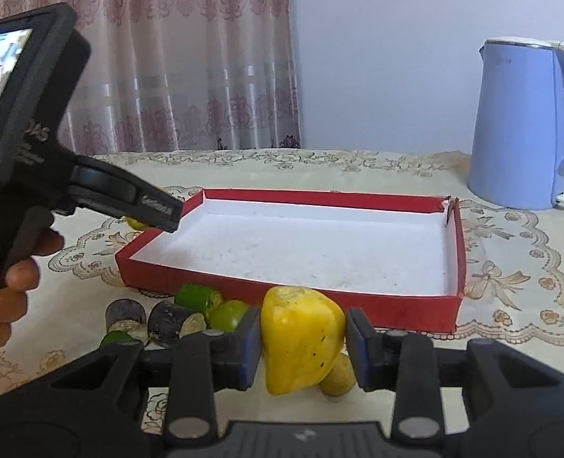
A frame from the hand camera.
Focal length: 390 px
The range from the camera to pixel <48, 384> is 6.5 cm.
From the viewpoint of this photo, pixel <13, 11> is 74.6 cm away.
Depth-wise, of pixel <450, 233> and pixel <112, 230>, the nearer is pixel <450, 233>.
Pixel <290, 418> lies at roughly 22.3 cm from the camera.
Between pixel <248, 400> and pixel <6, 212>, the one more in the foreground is pixel <6, 212>.
